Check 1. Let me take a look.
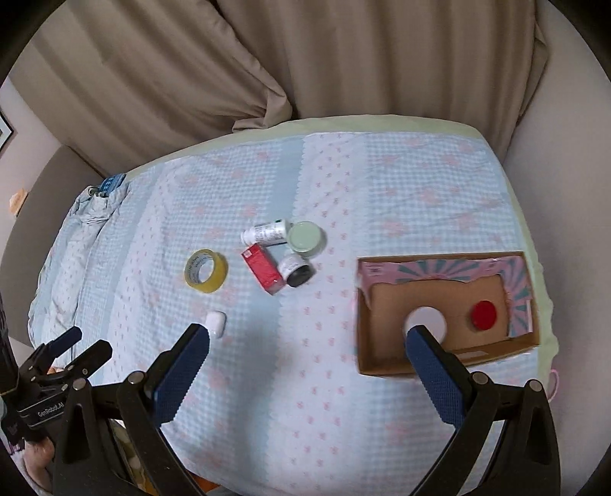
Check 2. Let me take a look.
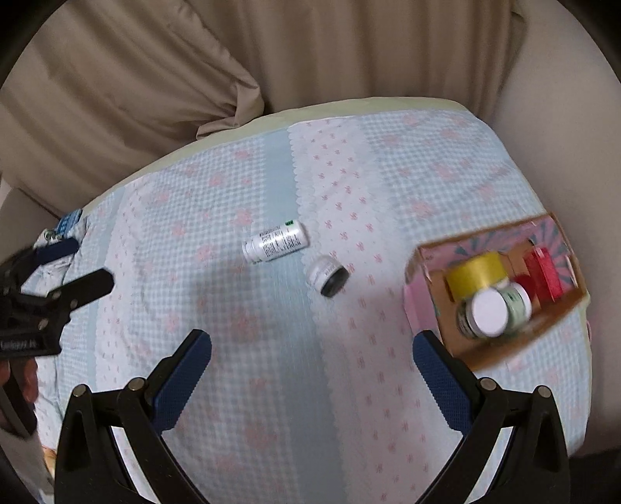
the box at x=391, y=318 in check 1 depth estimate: 0.388 metres.
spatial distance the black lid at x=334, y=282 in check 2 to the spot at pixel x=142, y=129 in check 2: 0.842 metres.
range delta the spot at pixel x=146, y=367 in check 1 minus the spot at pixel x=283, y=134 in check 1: -0.228 metres.
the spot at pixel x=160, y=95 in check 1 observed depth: 0.619 metres.
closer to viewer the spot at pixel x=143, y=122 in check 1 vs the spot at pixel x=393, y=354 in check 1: The spot at pixel x=393, y=354 in check 1.
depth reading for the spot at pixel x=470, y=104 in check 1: 0.535 metres.
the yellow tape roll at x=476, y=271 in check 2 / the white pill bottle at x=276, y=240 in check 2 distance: 0.308 metres.
